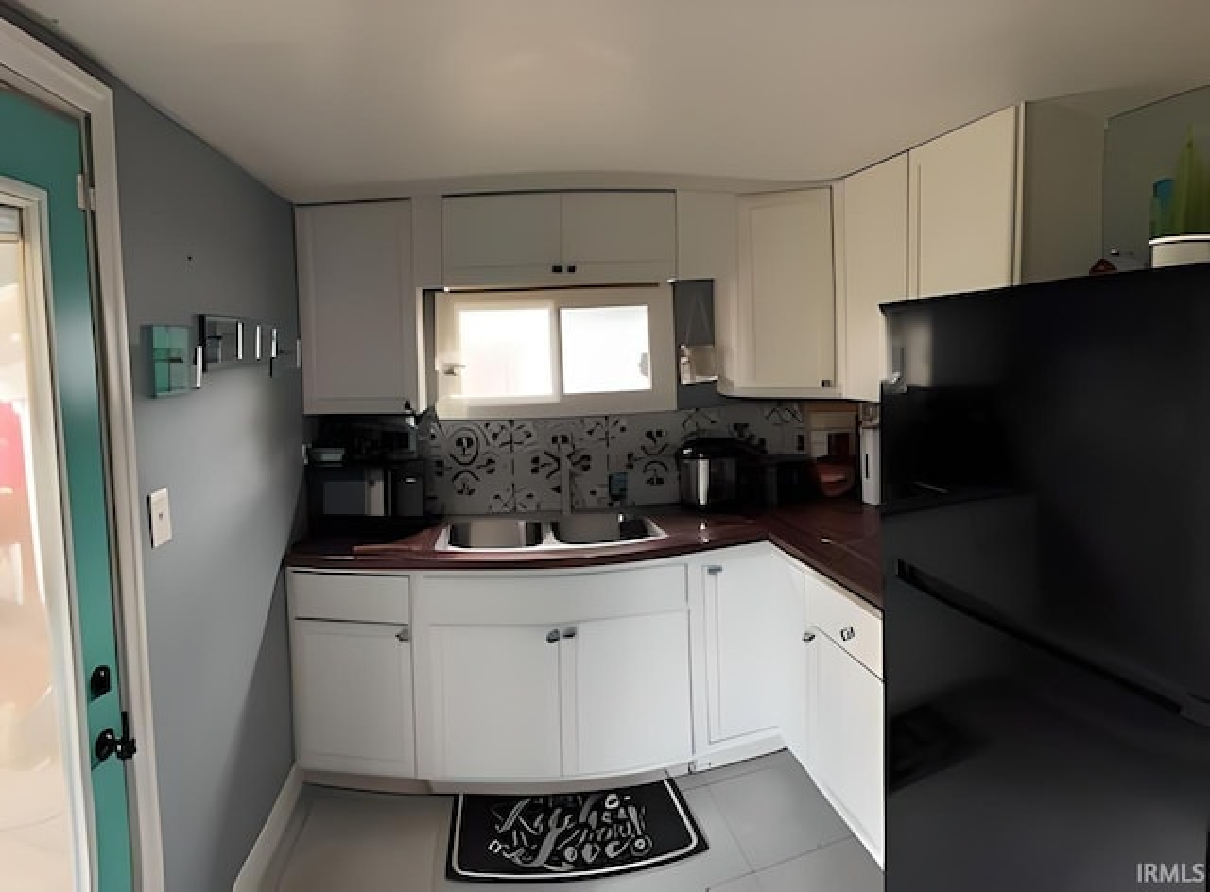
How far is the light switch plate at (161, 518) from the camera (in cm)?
164.9
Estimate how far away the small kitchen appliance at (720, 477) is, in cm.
294.7
